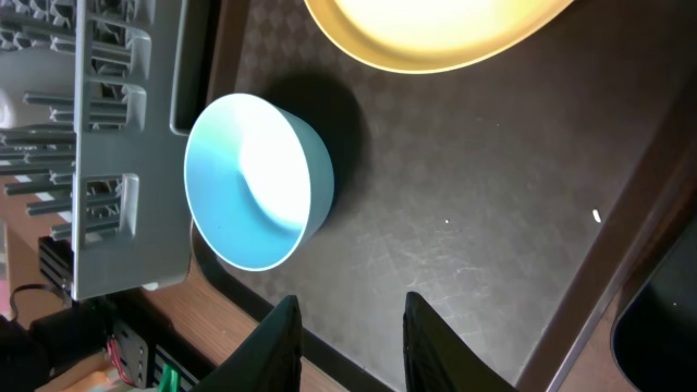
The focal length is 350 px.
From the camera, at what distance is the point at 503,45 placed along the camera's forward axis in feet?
0.577

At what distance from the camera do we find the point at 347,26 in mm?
226

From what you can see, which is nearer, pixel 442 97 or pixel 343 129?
pixel 442 97

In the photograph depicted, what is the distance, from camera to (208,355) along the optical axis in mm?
369

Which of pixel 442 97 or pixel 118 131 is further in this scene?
pixel 118 131

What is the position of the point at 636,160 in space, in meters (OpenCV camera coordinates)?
(0.137, -0.016, 0.165)

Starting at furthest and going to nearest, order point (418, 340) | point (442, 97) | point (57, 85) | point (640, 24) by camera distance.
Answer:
point (57, 85) > point (442, 97) > point (640, 24) > point (418, 340)

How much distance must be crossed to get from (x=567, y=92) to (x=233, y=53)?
0.238 metres

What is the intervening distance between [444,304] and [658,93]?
0.154 meters

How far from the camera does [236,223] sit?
0.280 m

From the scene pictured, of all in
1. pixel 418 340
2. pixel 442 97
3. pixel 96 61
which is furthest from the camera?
pixel 96 61

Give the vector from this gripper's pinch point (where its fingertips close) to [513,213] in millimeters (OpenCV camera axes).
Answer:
(94, -24, 101)

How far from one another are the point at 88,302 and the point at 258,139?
0.350 m

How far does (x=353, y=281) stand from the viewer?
25.8cm

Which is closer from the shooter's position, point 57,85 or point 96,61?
point 96,61

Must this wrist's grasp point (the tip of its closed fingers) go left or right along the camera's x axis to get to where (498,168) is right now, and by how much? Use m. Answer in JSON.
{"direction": "right", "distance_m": 0.085}

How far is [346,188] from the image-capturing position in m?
0.249

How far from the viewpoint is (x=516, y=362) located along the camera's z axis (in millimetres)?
206

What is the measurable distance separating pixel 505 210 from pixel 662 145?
0.074 metres

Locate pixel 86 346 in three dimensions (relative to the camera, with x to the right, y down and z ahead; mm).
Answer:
(-302, 178, 408)

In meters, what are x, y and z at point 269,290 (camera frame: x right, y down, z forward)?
(-0.065, 0.082, 0.304)

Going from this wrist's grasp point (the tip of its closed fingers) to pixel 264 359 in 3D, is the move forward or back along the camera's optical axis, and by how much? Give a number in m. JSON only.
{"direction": "back", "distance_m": 0.030}

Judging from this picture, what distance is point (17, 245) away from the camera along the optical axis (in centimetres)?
60.4

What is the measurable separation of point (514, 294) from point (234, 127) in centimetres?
21.9

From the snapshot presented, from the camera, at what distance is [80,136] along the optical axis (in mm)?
244

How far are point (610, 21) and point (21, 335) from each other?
1.809ft

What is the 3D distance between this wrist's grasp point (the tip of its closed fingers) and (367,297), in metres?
0.164
